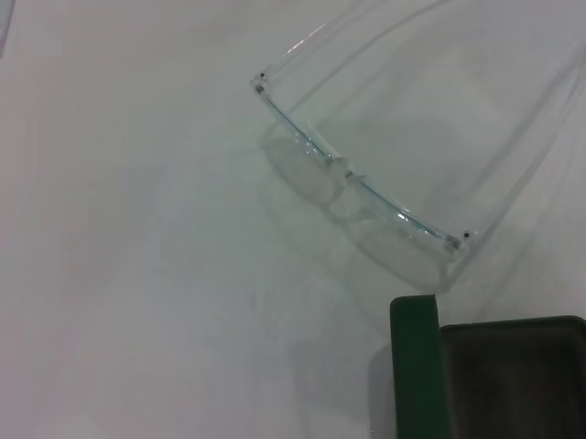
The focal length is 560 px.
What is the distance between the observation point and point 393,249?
28.1cm

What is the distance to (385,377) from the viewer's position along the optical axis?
0.856ft

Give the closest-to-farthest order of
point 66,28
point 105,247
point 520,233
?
point 520,233 → point 105,247 → point 66,28

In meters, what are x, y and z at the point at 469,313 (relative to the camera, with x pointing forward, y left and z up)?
(0.261, -0.085, -0.042)

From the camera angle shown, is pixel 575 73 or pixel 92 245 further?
pixel 92 245

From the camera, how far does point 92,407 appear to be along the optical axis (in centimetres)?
30.0

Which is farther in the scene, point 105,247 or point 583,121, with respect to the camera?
point 105,247

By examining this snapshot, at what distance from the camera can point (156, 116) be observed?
1.173 ft

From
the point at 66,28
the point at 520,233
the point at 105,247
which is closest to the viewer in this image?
the point at 520,233

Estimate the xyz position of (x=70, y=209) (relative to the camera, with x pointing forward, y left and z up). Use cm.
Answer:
(35.4, 13.6, 0.8)

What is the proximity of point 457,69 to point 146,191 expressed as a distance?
0.192m

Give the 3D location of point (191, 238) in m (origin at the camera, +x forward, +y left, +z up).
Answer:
(0.317, 0.054, -0.009)

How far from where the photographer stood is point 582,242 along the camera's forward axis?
25.6 centimetres

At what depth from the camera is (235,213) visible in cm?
31.3

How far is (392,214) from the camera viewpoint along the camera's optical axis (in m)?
0.287

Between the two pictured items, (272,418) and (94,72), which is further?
(94,72)

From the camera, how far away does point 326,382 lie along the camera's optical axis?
0.876 ft

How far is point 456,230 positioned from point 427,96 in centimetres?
7.8

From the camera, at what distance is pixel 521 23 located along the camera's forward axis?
30.0 cm

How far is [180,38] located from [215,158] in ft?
0.326

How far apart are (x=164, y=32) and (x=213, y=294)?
0.629ft

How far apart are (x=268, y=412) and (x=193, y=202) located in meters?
0.126

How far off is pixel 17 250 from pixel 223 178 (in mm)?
144
